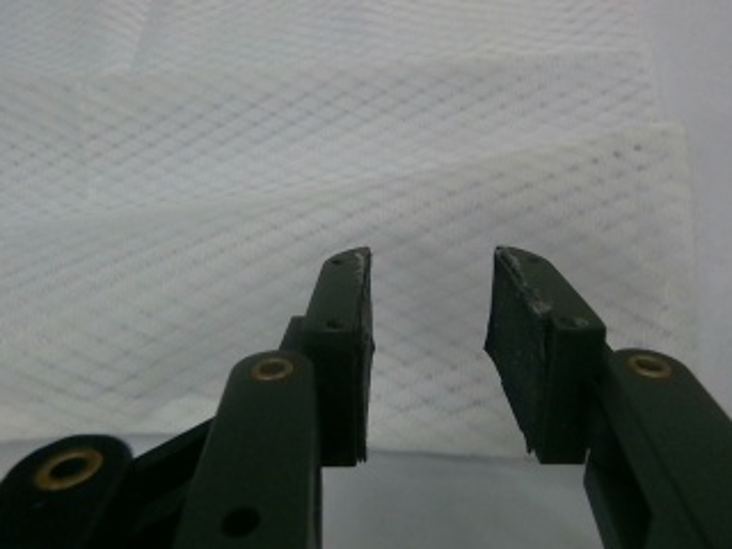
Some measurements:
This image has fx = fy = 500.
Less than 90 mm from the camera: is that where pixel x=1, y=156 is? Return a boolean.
false
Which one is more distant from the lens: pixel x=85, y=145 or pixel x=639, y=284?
pixel x=85, y=145
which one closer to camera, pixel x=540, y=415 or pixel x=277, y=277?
pixel x=540, y=415
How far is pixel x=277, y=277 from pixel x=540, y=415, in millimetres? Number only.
105
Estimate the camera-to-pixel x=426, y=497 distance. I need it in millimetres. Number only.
126
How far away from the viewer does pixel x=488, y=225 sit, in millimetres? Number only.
153
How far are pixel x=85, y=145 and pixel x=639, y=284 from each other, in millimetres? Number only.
209
